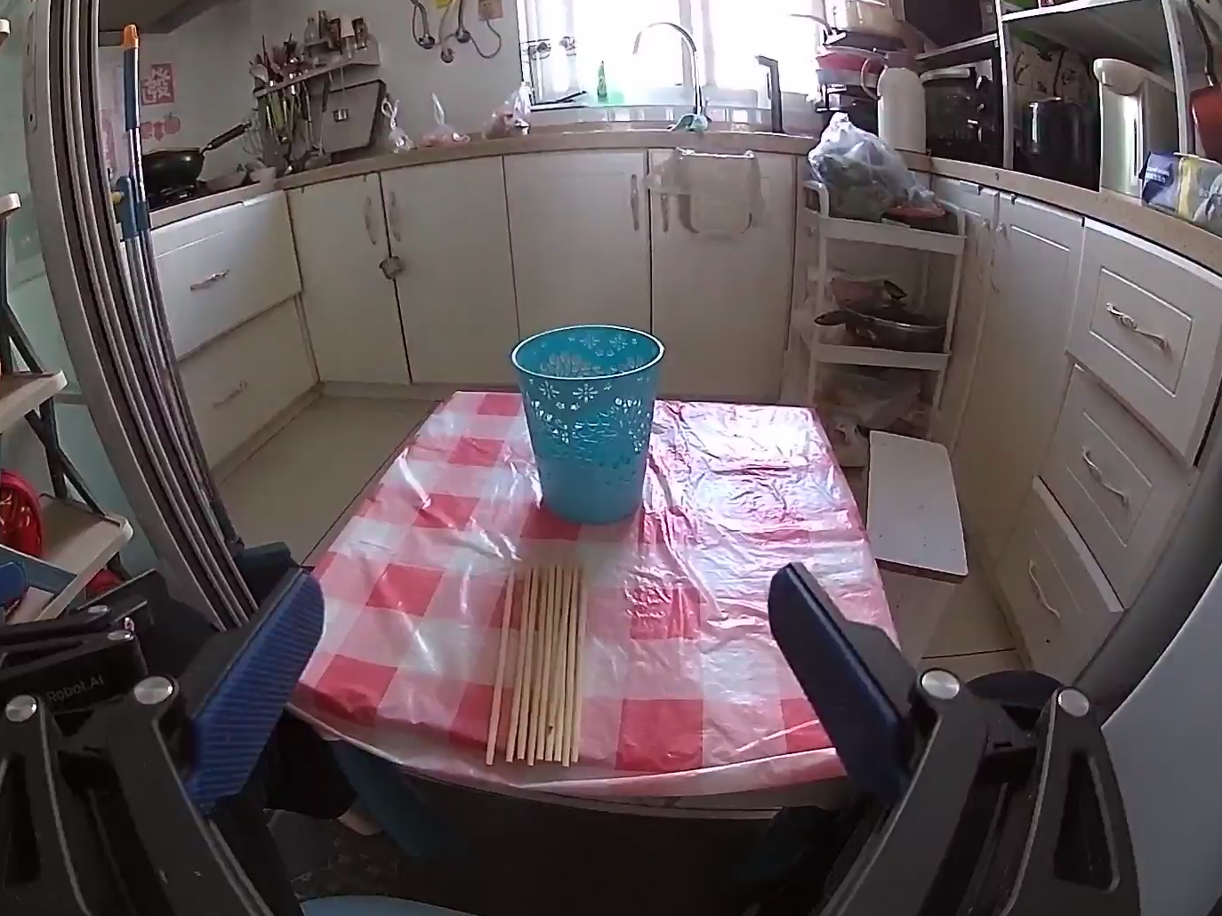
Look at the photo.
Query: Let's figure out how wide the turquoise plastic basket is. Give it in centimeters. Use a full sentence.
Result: The turquoise plastic basket is roughly 11.1 centimetres across.
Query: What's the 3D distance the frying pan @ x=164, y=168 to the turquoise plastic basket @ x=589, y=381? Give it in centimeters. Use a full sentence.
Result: A string stretched from the frying pan @ x=164, y=168 to the turquoise plastic basket @ x=589, y=381 would measure 159.3 centimetres.
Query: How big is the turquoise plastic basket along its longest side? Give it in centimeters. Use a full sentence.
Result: The longest visible dimension of the turquoise plastic basket is 19.2 centimetres.
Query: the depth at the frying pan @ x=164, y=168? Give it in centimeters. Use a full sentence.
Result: The camera is separated from the frying pan @ x=164, y=168 by 121.4 centimetres.
